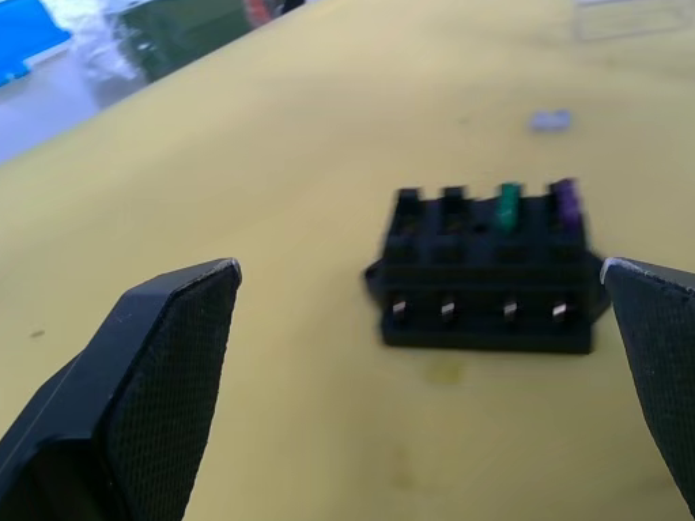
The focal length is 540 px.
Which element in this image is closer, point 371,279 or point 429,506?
point 429,506

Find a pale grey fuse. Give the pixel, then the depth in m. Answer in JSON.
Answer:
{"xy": [551, 119], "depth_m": 0.249}

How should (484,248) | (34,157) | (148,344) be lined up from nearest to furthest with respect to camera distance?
(148,344), (484,248), (34,157)

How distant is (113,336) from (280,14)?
1.741ft

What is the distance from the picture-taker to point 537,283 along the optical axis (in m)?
0.155

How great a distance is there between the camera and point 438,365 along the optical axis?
0.165 m

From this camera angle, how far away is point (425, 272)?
16.4cm

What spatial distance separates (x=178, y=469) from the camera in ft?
0.248

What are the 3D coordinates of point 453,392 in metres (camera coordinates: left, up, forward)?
(-0.031, -0.038, 0.156)

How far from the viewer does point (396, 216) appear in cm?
17.9

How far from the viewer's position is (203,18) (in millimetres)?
498

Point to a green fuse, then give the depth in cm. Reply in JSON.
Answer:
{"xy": [509, 203], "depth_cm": 16.2}

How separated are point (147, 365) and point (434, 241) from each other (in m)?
0.113

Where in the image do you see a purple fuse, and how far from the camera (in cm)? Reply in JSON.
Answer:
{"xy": [562, 197], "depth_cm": 16.1}

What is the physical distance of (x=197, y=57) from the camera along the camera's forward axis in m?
0.507

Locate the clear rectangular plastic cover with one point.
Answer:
[634,4]

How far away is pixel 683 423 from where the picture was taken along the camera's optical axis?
76mm

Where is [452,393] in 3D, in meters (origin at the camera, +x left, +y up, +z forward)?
(-0.031, -0.039, 0.156)

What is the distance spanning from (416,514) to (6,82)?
1.417ft

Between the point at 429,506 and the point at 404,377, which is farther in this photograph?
the point at 404,377
